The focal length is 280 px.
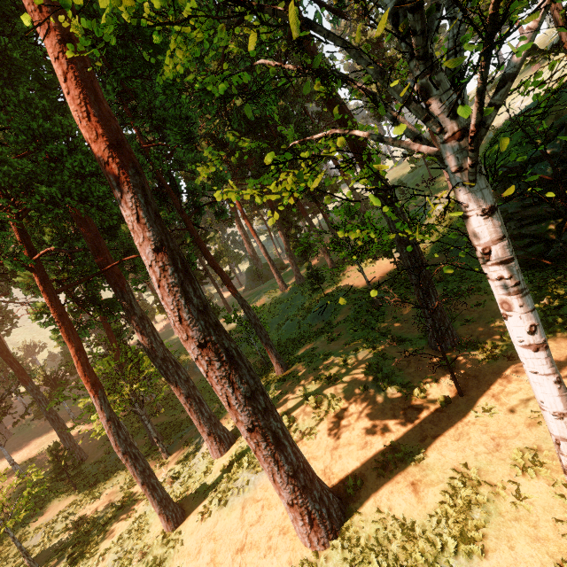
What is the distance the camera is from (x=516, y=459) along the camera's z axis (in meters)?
7.25

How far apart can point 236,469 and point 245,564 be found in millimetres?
3602

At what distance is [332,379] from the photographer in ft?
46.2

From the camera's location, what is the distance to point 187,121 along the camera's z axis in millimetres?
16453

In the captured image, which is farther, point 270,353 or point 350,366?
point 270,353

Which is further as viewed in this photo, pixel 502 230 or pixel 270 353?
pixel 270 353

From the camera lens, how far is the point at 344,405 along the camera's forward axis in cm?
1216

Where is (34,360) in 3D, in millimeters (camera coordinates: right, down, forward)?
(-46513, 14343, 53062)

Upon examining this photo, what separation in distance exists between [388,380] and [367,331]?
5369 mm

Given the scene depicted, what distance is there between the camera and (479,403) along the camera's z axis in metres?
9.59

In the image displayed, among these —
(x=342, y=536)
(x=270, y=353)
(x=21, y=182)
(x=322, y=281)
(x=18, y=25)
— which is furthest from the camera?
(x=322, y=281)

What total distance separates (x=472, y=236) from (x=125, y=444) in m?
13.1

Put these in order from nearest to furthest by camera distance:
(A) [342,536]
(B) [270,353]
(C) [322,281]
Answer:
(A) [342,536] < (B) [270,353] < (C) [322,281]

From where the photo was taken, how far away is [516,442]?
778 cm

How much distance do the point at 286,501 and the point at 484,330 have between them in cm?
1120

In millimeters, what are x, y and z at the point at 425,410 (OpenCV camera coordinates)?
(5161, 4614, 10289)

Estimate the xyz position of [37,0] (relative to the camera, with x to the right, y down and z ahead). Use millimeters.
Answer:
(-3249, -3740, 3746)

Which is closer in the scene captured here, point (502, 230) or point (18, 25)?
point (502, 230)

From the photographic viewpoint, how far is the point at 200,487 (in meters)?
12.5

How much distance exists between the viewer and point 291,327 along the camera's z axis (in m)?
27.1

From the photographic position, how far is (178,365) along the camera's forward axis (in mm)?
13383

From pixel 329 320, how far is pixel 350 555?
647 inches

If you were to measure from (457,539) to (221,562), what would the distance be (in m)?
6.91
